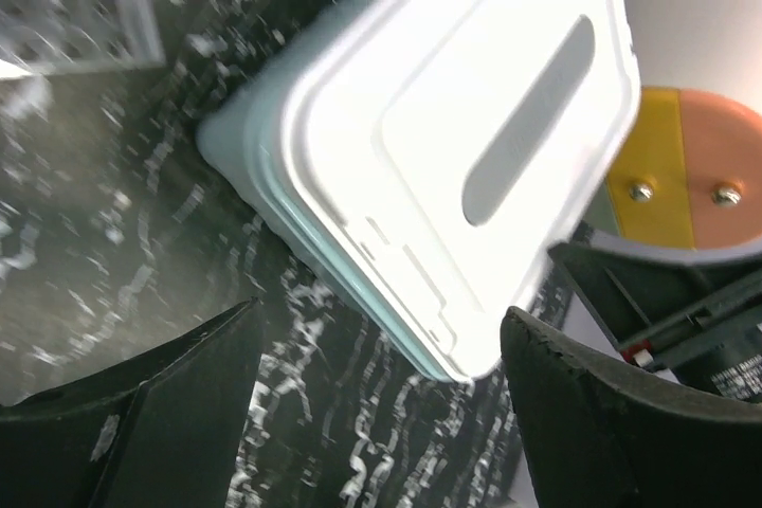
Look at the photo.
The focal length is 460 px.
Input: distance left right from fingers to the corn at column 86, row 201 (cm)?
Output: I can't find the corn in this picture.
Input: Locate a grey perforated tube rack and estimate the distance from the camera (cm).
Output: column 51, row 38, 23.5 centimeters
